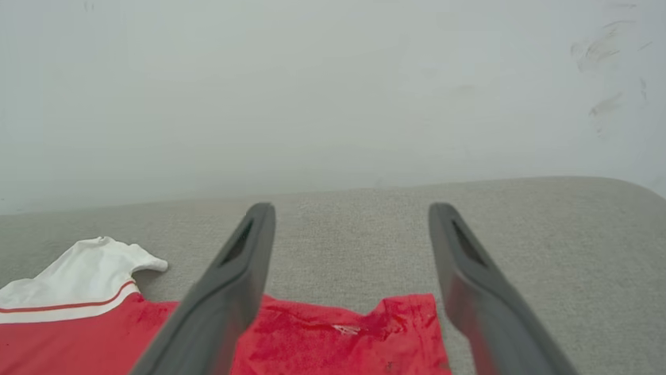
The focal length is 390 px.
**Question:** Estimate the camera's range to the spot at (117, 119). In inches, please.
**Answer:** About 26.3 in from the camera.

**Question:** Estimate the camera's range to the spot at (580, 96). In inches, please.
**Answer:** About 22.3 in from the camera.

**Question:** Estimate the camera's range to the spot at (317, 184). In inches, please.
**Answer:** About 27.1 in from the camera.

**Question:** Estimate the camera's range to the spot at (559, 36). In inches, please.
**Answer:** About 20.8 in from the camera.

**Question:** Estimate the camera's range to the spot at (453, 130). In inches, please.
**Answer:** About 24.1 in from the camera.

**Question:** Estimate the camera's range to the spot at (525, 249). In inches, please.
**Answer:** About 13.8 in from the camera.

